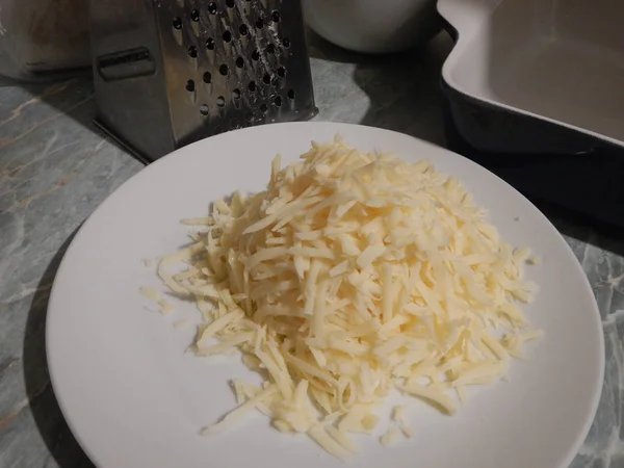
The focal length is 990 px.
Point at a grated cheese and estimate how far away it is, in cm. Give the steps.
Position in the image: (353, 292)
Opposite edges: (144, 292), (530, 299)
Size in the image = √((530 - 144)² + (299 - 292)²) = 386 px
True size ≈ 18.0 cm
Distance from the camera = focal length × true size / size in the image = 990 × 18.0 / 386 = 46.2 cm
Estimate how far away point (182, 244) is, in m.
0.507
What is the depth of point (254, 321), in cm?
47.5
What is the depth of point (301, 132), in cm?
56.0
